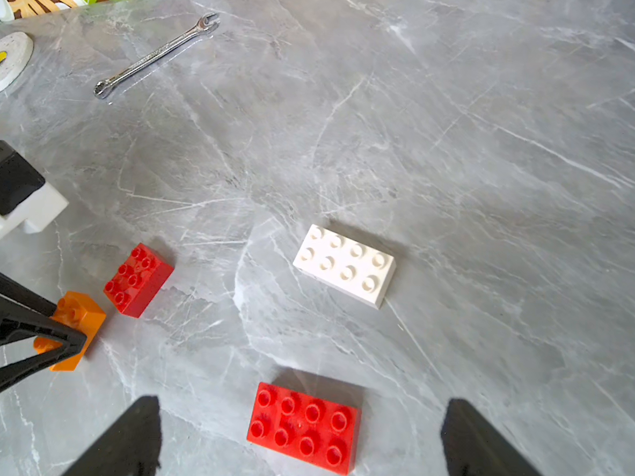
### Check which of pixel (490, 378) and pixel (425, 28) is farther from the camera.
pixel (425, 28)

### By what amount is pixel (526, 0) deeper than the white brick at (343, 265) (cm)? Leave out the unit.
6.1

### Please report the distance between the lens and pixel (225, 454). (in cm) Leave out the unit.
24.8

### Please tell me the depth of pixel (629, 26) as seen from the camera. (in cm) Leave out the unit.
27.5

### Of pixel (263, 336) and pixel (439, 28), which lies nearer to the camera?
pixel (263, 336)

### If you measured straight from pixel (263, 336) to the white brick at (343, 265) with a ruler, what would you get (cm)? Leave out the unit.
7.8

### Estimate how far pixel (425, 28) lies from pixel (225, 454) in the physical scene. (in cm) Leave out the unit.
36.4

